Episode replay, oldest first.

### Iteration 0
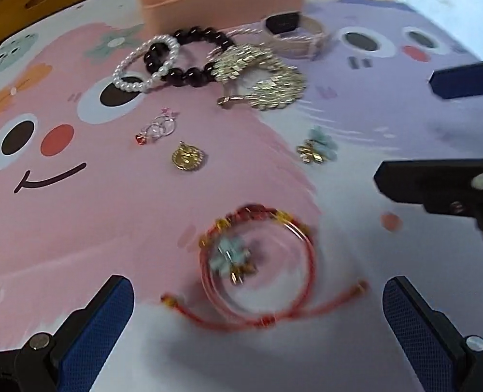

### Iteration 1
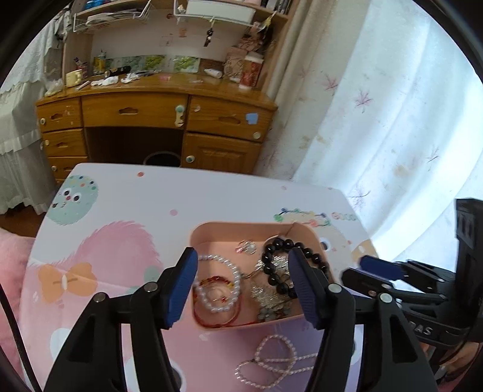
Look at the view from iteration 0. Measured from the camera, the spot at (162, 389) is 120mm away.
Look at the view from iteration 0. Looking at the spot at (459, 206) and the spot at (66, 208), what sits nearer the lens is the spot at (459, 206).
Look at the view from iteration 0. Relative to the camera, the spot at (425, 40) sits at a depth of 281mm.
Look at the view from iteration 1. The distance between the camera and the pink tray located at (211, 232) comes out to 236mm.
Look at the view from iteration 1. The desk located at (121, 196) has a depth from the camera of 262mm.
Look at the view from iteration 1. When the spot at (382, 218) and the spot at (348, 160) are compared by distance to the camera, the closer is the spot at (382, 218).
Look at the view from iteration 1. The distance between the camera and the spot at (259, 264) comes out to 236mm.
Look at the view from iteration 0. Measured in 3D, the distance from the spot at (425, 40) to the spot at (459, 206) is 333mm.
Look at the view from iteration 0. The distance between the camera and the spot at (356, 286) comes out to 143mm.
